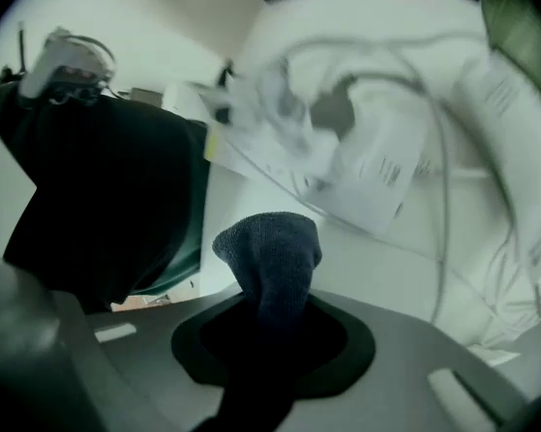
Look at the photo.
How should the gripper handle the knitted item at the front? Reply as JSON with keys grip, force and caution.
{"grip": "pinch a fold of the fabric", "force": "light to moderate", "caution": "it's soft and can deform or snag, so lift slowly"}
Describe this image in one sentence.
A wrist or gripper camera looks over a white surface with cables and white labelled packages, with a dark blue knitted item in the foreground and something large and black on the left.
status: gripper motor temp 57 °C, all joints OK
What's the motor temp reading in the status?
57 °C
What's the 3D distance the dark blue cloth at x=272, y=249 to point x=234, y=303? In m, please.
0.037 m.
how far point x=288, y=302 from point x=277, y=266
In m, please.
0.020 m.
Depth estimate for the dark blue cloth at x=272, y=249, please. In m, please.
0.078 m.
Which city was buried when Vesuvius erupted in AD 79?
Pompeii was buried, along with nearby towns like Herculaneum.
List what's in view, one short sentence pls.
There's a dark knitted fabric item, pale cables, white packages with printed labels, a big black item and grey gripper parts.
